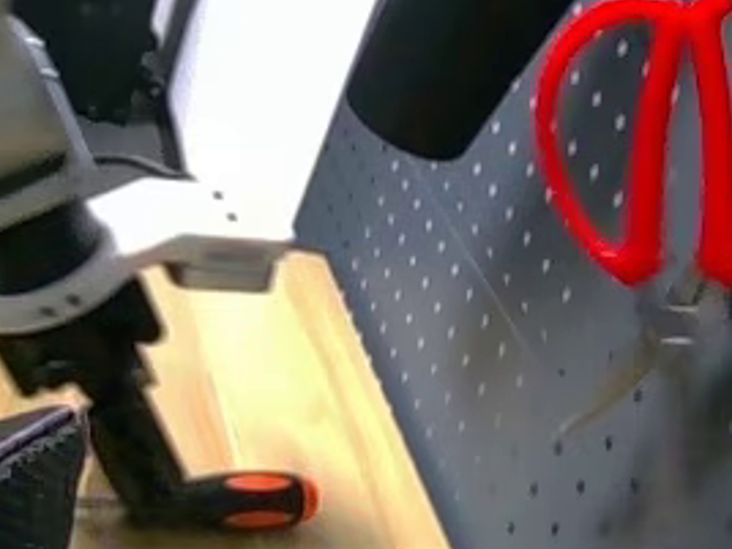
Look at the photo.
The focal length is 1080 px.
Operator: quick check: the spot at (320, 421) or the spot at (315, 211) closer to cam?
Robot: The spot at (320, 421).
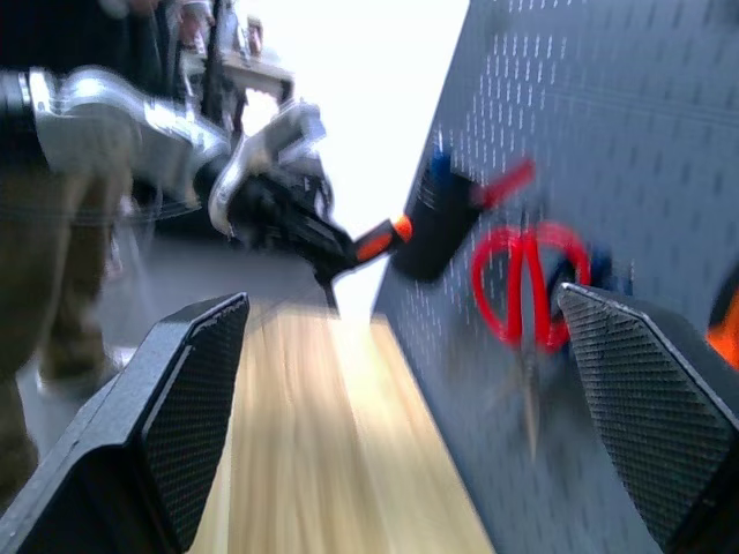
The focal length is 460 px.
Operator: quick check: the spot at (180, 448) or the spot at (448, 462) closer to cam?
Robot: The spot at (180, 448).
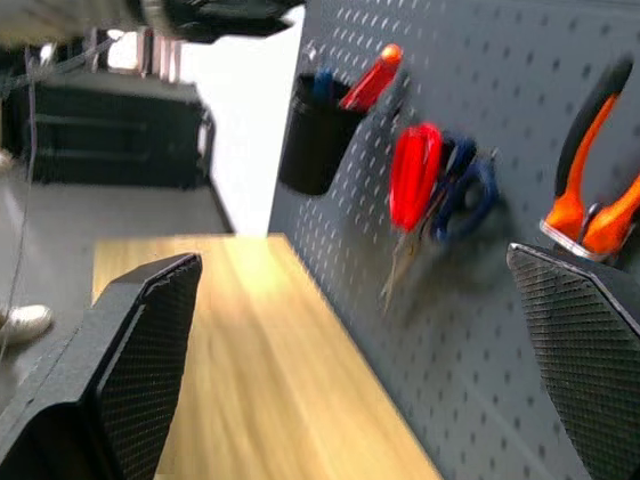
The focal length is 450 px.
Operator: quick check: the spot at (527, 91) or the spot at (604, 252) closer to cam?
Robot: The spot at (604, 252).
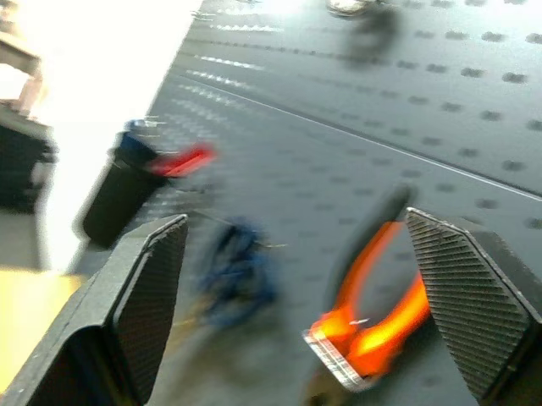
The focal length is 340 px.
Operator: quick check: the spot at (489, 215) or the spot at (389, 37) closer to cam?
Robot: The spot at (489, 215).
